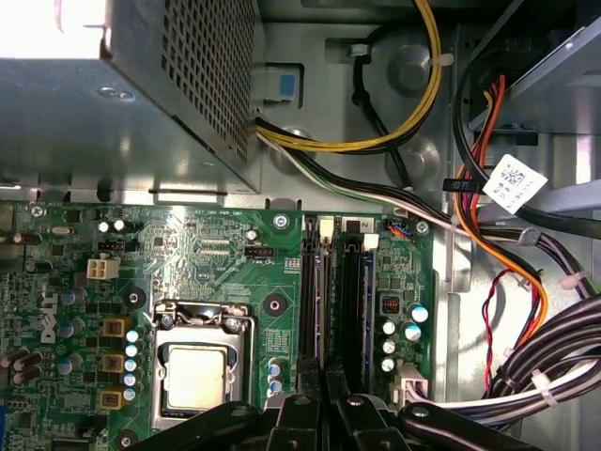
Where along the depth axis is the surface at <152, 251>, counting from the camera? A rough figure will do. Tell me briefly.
Depth: 197 mm.
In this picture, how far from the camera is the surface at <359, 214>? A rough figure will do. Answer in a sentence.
The depth is 195 mm.
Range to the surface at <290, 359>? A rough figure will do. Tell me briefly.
Somewhere near 190 mm.
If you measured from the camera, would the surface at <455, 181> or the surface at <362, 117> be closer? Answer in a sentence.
The surface at <455, 181> is closer.
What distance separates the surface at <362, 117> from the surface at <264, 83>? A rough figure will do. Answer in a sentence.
That's roughly 57 mm.
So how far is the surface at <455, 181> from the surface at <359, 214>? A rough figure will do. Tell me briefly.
approx 50 mm
